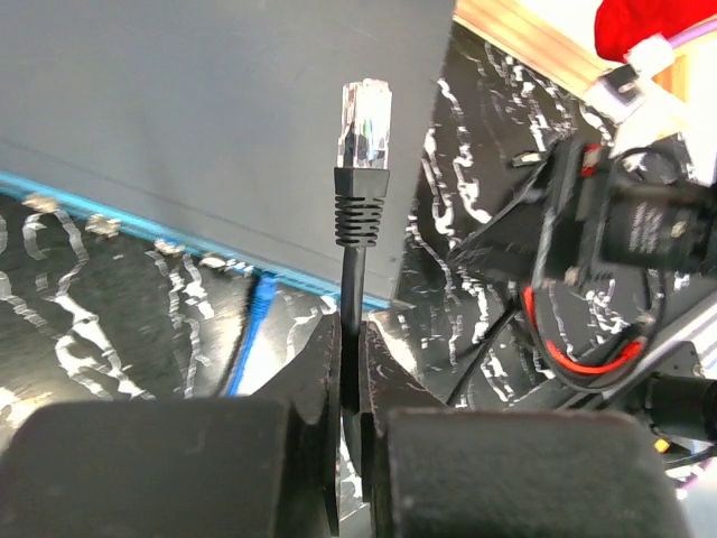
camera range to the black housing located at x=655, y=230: 11in
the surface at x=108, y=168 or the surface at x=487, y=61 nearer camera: the surface at x=108, y=168
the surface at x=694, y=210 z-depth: 10in
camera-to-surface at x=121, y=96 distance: 10in
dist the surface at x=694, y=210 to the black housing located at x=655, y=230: 1in
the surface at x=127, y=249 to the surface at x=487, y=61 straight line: 15in
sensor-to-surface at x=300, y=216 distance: 11in
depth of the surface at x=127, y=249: 11in
